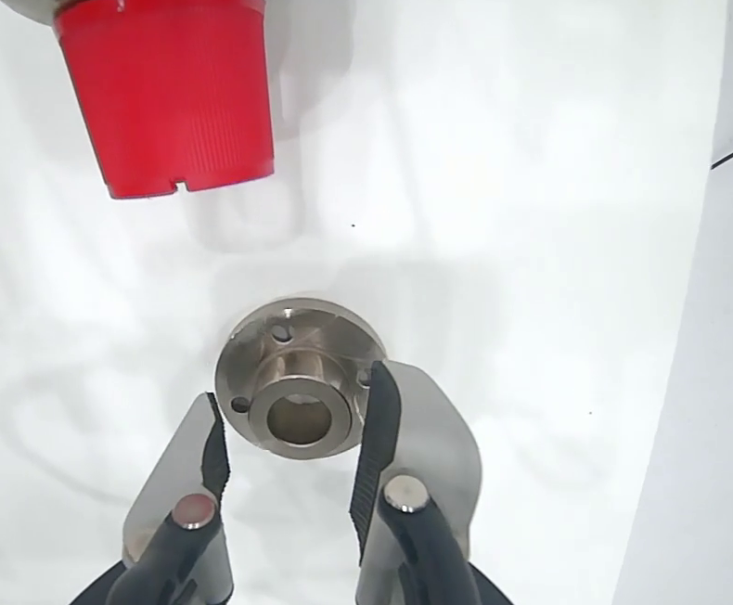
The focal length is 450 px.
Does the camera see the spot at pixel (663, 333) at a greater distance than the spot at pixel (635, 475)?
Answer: no
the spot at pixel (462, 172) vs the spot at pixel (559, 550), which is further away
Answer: spot at pixel (559, 550)
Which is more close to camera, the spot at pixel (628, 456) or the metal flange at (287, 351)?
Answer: metal flange at (287, 351)
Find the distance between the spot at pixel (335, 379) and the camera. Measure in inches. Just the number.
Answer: 4.8
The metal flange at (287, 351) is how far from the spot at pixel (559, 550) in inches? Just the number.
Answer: 5.7
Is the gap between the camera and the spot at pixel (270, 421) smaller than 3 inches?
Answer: no
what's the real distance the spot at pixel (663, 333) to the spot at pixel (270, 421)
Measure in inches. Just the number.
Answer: 4.7
